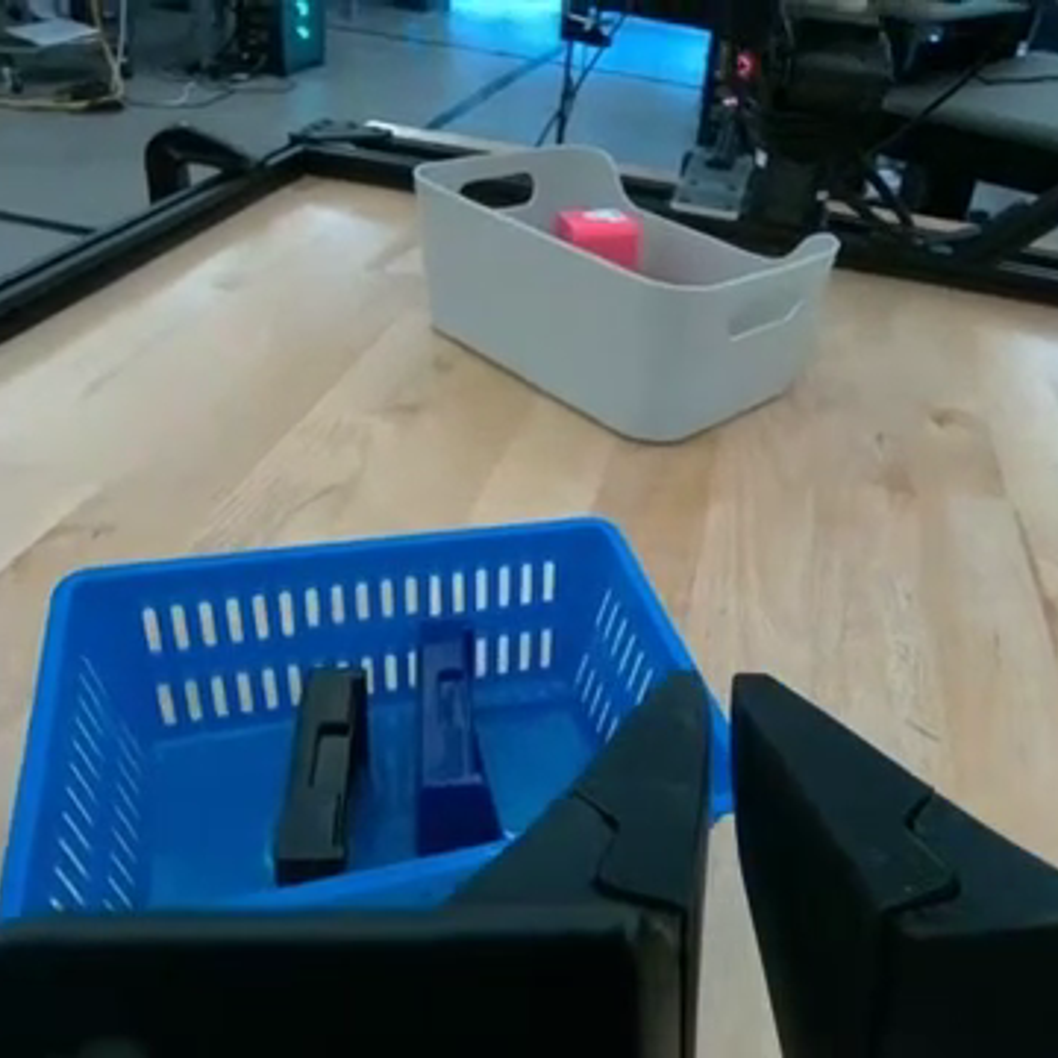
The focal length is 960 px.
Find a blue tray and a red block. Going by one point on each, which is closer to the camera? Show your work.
Blue tray: pixel (186, 636), depth ≈ 26.4 cm
Red block: pixel (603, 230), depth ≈ 51.2 cm
Depths: 26.4 < 51.2
Closer to the camera: blue tray
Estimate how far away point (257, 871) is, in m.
0.25
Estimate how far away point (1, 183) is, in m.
3.01
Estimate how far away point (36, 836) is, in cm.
18.4
